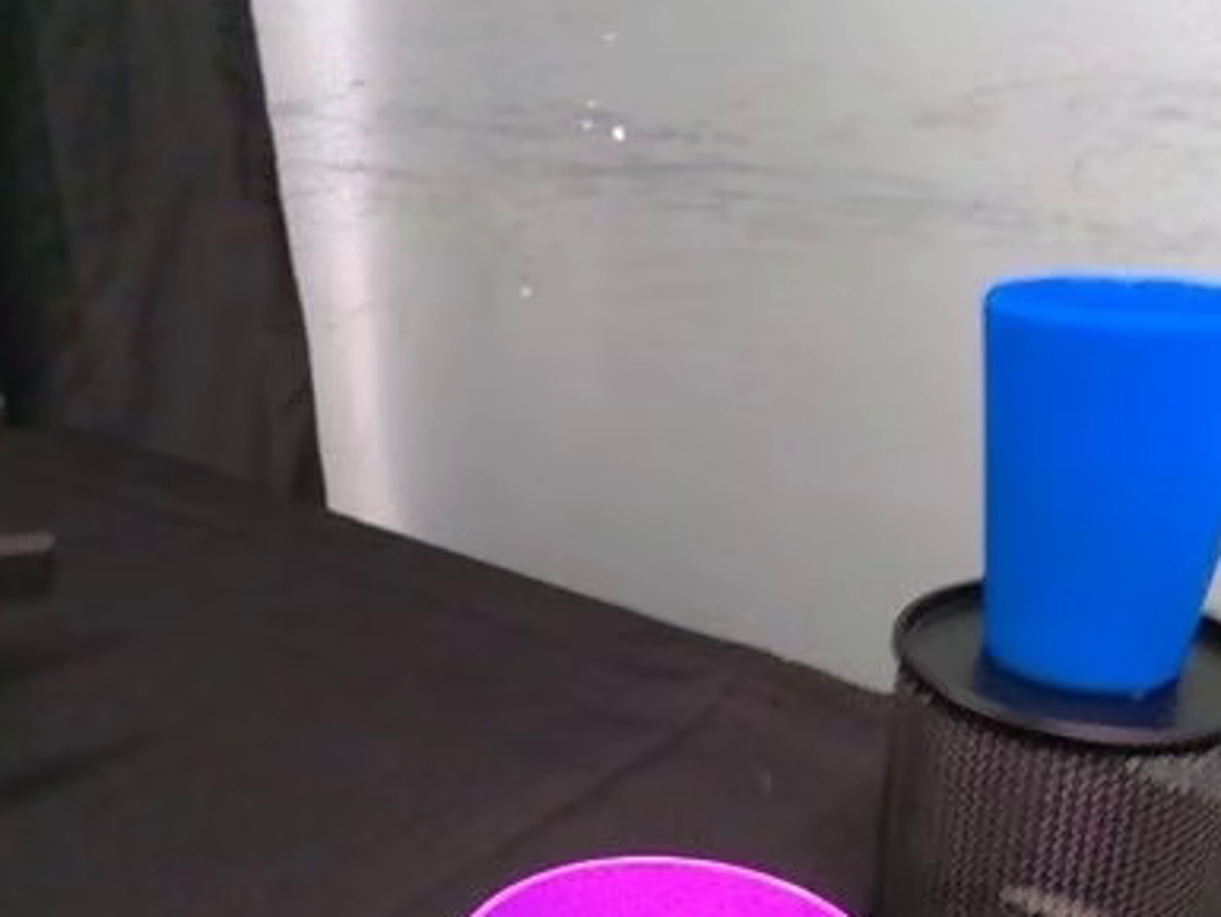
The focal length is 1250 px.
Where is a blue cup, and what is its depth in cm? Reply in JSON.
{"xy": [1127, 385], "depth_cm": 24.0}
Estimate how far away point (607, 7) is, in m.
0.80
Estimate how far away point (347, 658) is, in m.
0.51
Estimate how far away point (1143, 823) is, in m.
0.26
